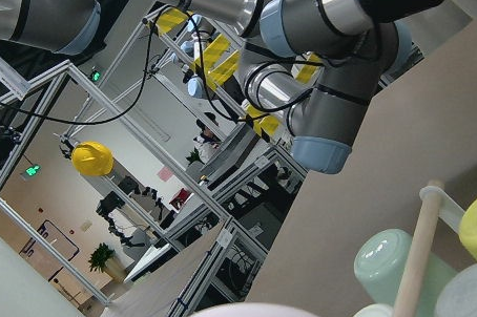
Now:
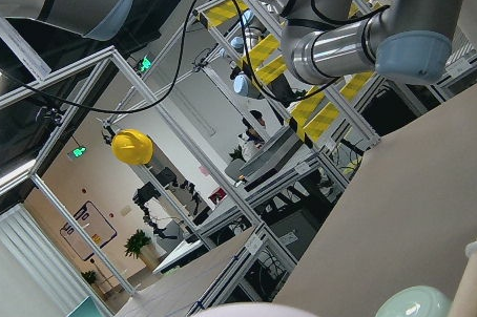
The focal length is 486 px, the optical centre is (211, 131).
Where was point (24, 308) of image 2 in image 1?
[40, 303]
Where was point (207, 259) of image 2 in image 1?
[179, 260]
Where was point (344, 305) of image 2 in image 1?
[319, 275]
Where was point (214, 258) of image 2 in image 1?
[187, 257]
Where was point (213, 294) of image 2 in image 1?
[191, 290]
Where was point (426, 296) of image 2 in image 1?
[393, 235]
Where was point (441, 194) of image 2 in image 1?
[393, 167]
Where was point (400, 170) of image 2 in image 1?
[355, 151]
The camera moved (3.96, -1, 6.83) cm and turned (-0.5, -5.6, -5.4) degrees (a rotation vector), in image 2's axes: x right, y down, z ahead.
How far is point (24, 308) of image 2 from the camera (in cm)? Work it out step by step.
Same point in image 1: (40, 303)
Lens distortion: small
With the camera's turn undone = (40, 303) rotated by (0.5, 5.6, 5.4) degrees = (78, 279)
Parallax in x = 78 - 24 = 54 px
Pixels from centre = 78 - 211 = -133 px
Depth = (focal length * move right - pixels from centre * move ahead) / parallax = (486 * 3.96 - (-133) * 6.83) / 54 = (1924.56 - (-908.39)) / 54 = 2832.95 / 54 = 52.5 cm
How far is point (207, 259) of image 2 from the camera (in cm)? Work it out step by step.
Same point in image 1: (179, 260)
Lens distortion: small
With the camera's turn undone = (179, 260) rotated by (0.5, 5.6, 5.4) degrees = (215, 254)
Parallax in x = 215 - 207 = 8 px, too small to triangulate
Depth ~ 208.2 cm
